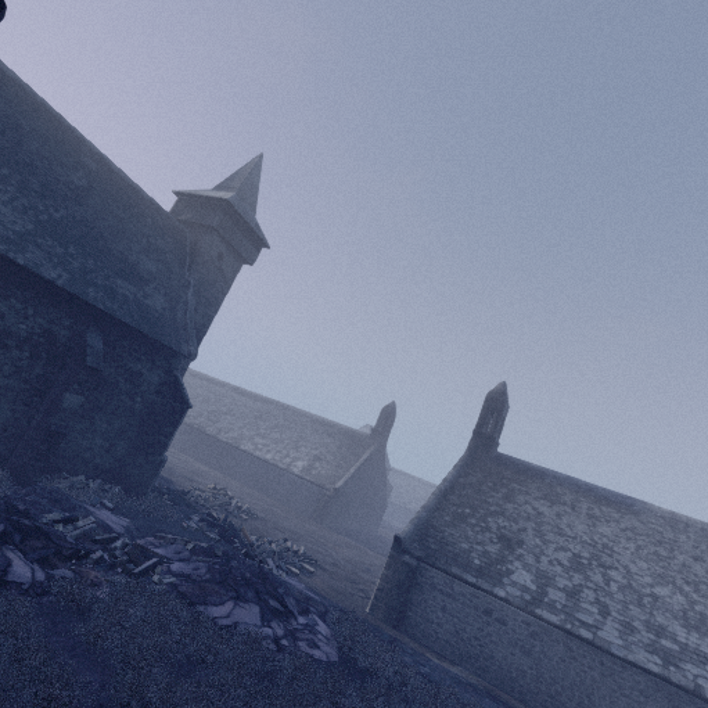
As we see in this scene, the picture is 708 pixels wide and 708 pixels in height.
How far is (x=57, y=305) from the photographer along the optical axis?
636 inches

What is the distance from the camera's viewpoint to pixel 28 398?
16.0 meters

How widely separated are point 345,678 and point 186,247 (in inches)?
814

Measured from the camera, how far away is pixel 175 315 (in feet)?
70.6

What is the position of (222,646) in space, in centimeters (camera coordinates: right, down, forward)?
(-293, 650, 985)

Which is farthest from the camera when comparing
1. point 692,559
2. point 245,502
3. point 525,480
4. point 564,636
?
point 245,502

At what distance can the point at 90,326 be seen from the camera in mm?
17338

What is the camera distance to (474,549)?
18.9 metres

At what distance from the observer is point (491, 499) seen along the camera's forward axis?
21647 mm

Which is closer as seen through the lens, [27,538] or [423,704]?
[27,538]

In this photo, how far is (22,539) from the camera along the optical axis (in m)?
10.7

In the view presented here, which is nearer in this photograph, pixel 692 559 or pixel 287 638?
pixel 287 638

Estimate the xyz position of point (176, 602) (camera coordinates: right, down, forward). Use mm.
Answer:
(-4482, 6273, 11217)

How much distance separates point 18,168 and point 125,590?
14.6m

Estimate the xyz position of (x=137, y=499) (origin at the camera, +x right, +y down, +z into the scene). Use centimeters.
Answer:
(-950, 640, 1953)

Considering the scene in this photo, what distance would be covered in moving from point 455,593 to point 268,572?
7.63m

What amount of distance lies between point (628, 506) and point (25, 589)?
78.2ft

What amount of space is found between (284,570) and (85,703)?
12701mm

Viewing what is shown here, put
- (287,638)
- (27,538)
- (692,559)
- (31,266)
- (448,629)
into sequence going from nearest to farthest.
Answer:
1. (27,538)
2. (287,638)
3. (31,266)
4. (448,629)
5. (692,559)

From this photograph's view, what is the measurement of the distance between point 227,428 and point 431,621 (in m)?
33.3

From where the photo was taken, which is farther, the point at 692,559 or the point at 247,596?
the point at 692,559

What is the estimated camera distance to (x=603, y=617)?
16131mm

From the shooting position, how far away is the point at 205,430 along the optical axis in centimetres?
4612
